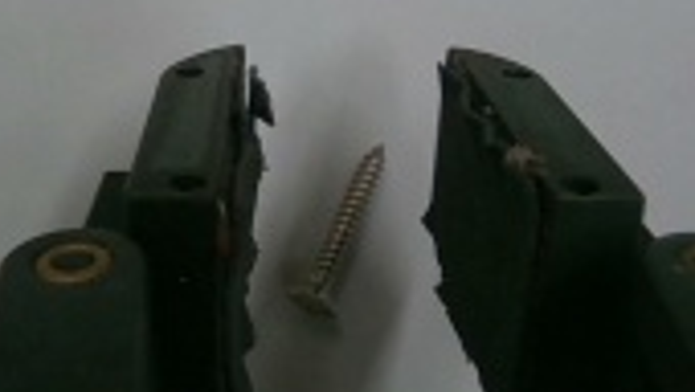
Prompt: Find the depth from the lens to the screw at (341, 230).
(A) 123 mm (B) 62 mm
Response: A

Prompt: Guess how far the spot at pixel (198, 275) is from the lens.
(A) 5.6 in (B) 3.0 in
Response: B

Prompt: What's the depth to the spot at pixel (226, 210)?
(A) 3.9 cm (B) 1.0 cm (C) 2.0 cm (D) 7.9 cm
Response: D

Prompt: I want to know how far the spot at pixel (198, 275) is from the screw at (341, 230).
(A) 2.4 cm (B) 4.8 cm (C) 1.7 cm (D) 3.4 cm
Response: B

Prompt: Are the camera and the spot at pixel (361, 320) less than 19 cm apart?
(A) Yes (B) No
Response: A

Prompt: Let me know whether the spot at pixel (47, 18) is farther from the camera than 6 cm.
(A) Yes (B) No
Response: A

